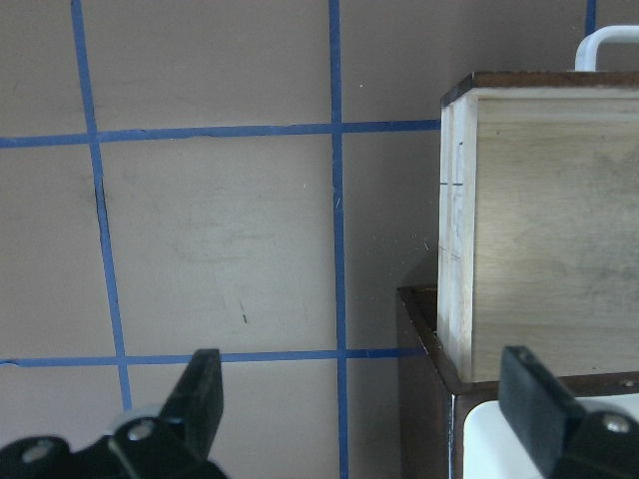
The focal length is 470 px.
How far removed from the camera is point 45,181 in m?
0.464

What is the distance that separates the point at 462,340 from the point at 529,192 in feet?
0.395

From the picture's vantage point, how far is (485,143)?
13.47 inches

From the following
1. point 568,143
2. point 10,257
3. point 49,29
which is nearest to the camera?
point 568,143

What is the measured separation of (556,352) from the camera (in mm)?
358

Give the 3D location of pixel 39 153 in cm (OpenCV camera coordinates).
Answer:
(-28.4, -8.4, 45.8)

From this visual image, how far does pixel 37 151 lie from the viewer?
45.8cm

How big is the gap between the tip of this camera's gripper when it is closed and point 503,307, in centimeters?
23.0

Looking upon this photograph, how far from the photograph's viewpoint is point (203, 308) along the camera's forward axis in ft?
1.607

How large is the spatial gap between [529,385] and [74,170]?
0.468m

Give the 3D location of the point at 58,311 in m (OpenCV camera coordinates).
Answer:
(-0.284, 0.078, 0.491)

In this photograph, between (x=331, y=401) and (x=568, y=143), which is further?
(x=331, y=401)

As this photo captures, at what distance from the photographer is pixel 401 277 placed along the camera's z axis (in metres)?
0.482

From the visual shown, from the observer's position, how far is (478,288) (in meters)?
0.353

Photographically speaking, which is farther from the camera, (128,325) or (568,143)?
(128,325)

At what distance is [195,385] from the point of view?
0.120 meters

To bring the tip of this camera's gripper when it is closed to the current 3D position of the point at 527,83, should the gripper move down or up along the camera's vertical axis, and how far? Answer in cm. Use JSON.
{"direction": "up", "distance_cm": 12.9}

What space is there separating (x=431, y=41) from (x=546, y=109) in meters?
0.148

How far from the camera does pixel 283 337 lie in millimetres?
496

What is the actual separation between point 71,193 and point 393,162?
323 mm

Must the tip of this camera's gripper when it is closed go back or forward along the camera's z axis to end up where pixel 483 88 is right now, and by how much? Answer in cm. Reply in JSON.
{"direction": "forward", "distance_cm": 11.3}

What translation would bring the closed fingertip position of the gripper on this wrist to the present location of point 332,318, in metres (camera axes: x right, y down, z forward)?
(-0.006, 0.046, 0.332)

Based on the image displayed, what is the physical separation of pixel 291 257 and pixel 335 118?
0.479 ft

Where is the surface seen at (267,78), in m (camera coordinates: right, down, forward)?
(-0.057, -0.152, 0.444)

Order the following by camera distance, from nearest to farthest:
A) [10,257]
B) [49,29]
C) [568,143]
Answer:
[568,143]
[49,29]
[10,257]

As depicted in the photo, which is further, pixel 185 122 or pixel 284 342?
pixel 284 342

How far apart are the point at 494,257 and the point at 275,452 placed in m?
0.338
